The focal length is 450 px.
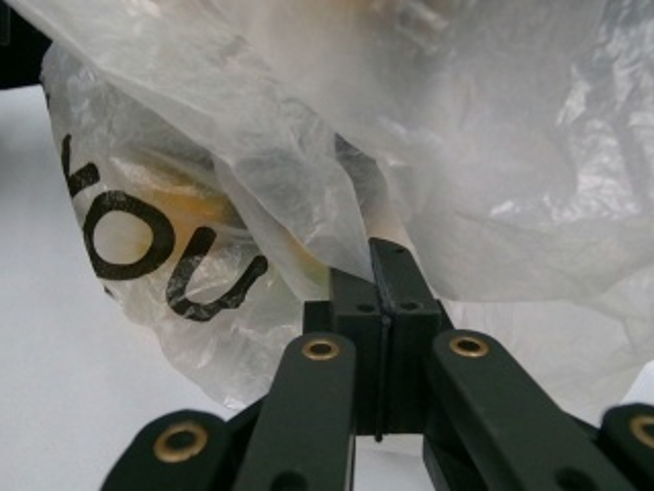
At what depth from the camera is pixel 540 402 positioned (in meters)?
0.057

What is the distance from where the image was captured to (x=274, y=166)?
0.107 metres

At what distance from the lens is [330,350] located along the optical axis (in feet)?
0.237

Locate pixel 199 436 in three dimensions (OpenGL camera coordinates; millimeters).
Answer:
(-16, -24, -55)

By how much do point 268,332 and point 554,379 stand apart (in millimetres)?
109

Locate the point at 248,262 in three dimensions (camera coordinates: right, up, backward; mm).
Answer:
(-25, -5, -140)

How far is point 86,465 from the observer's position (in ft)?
0.529

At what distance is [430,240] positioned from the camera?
0.145m

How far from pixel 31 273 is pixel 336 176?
19.3 cm

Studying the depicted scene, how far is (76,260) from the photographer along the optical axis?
231 millimetres

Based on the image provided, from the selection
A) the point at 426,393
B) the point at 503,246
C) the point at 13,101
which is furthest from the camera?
the point at 13,101

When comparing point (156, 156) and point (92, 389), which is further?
point (92, 389)

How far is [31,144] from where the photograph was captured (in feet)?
1.006

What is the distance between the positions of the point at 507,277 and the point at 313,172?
0.280 feet

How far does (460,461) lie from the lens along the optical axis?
6.9cm

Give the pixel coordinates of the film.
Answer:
(532, 154)

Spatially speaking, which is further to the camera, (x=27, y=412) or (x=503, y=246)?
(x=27, y=412)

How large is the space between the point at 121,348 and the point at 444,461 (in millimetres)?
165
